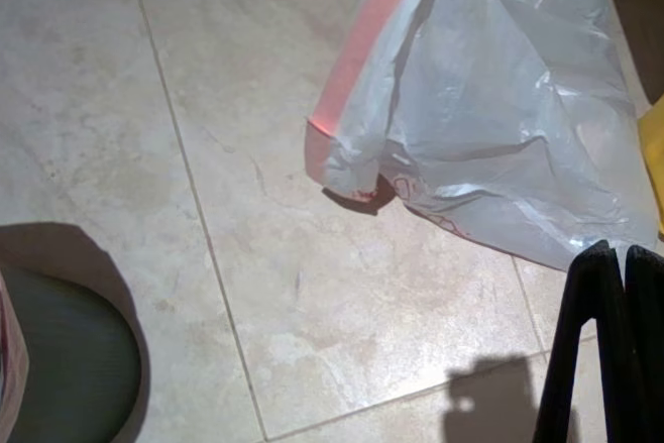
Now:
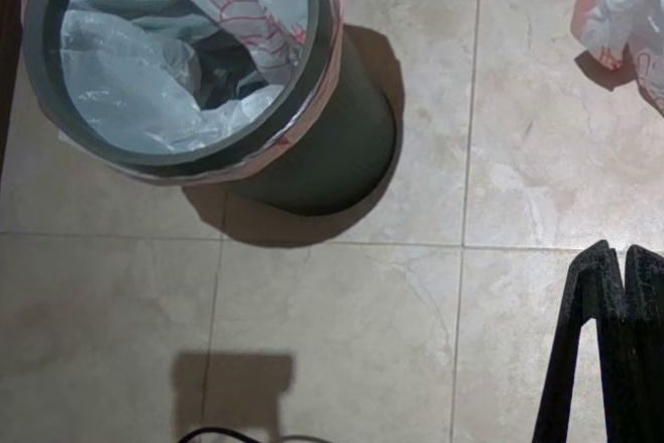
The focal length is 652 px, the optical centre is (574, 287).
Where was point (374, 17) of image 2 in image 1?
[52, 206]
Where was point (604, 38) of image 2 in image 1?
[352, 184]
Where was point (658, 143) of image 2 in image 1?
[445, 257]
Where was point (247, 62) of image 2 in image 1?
out of view
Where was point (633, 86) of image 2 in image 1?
[397, 204]
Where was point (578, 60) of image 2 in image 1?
[327, 192]
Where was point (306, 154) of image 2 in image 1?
out of view
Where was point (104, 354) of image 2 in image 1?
out of view
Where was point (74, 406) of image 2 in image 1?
out of view
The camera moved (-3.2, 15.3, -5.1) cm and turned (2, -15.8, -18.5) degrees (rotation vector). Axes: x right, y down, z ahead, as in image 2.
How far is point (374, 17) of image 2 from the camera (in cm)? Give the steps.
Match in image 1: (52, 206)
Lens distortion: small
Corrected for the turn = (52, 206) rotated by (-2, 15.8, 18.5) degrees = (337, 128)
Disparity in y = 128 − 17 = 111 px
Pixels from centre = 128 − 287 = -159 px
Depth = (focal length × move down − pixels from centre × move ahead) / disparity = (652 × 15.3 − (-159) × (-5.1)) / 111 = (9975.6 − 810.9) / 111 = 9164.7 / 111 = 82.6 cm
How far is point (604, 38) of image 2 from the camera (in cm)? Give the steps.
Match in image 1: (352, 184)
Lens distortion: small
Corrected for the turn = (352, 184) rotated by (-2, 15.8, 18.5) degrees = (575, 177)
Disparity in y = 177 − 38 = 139 px
Pixels from centre = 177 − 287 = -110 px
Depth = (focal length × move down − pixels from centre × move ahead) / disparity = (652 × 15.3 − (-110) × (-5.1)) / 139 = (9975.6 − 561) / 139 = 9414.6 / 139 = 67.7 cm
